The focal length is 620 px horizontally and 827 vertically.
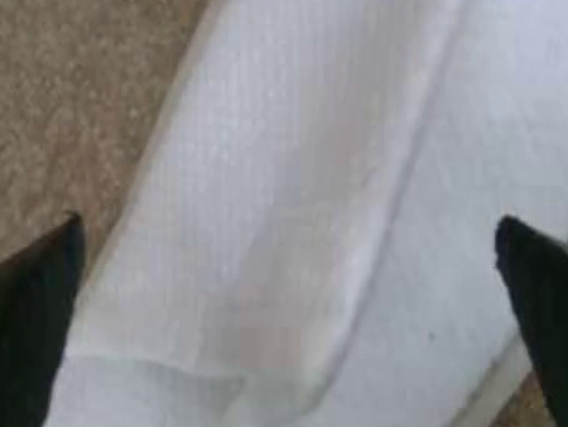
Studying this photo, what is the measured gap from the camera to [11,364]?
0.309 ft

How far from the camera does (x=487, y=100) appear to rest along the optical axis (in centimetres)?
16.3

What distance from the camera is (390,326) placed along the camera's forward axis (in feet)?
0.530

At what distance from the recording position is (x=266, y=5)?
0.594 feet

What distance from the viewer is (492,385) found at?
0.533 ft

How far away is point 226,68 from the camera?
7.13 inches

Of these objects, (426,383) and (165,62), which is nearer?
(426,383)

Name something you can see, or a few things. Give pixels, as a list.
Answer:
- slipper (393,116)

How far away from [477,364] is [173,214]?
0.292ft

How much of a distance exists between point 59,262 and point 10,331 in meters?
0.025

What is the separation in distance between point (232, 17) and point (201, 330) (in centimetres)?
7.0

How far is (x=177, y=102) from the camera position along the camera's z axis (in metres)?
0.190

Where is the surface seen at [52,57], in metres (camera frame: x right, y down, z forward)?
(-0.088, -0.045, 0.231)

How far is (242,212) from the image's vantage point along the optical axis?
17.3cm

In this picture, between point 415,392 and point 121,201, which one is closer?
point 415,392

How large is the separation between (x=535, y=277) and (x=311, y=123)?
7.2 cm

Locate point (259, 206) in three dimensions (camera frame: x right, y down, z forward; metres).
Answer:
(-0.007, -0.001, 0.172)

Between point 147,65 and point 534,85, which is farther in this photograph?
point 147,65
